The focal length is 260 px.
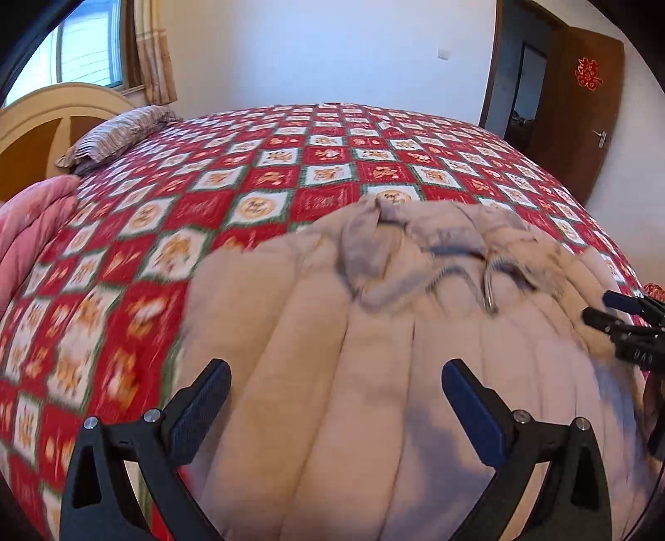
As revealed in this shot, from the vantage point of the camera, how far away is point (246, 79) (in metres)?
1.368

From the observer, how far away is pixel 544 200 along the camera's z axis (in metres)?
0.429

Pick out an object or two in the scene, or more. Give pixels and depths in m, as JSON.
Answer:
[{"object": "beige quilted puffer jacket", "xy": [374, 333], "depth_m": 0.163}, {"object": "red patchwork bedspread", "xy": [291, 167], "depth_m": 0.427}]

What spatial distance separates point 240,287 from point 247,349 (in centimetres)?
4.9

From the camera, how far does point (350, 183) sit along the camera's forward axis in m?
0.373

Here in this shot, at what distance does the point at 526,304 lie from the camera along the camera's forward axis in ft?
0.648

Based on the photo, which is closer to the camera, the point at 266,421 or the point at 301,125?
the point at 266,421

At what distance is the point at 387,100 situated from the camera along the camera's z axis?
1.584 meters

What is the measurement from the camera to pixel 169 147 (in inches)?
23.41

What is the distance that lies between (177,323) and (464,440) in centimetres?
24.4

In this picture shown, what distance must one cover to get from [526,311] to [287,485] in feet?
0.774

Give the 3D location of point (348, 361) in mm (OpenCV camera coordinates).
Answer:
(8, 44, 148)

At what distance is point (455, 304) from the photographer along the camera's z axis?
19.3cm

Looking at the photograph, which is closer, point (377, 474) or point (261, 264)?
point (377, 474)

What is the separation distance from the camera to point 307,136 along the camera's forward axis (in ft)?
1.793

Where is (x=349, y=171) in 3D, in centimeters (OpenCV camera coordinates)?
(2.5, -19.7, 40.5)

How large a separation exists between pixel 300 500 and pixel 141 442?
3.15 inches

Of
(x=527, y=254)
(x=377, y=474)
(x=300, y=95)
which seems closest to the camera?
(x=377, y=474)
